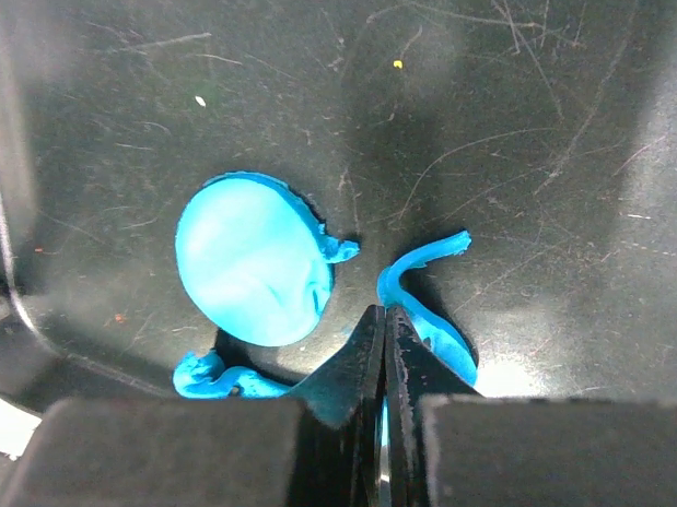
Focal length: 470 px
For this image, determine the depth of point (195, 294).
about 7in

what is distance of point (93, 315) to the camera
about 9in

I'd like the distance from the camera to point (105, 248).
about 8in

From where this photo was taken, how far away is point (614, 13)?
about 4in

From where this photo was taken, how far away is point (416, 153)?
about 5in

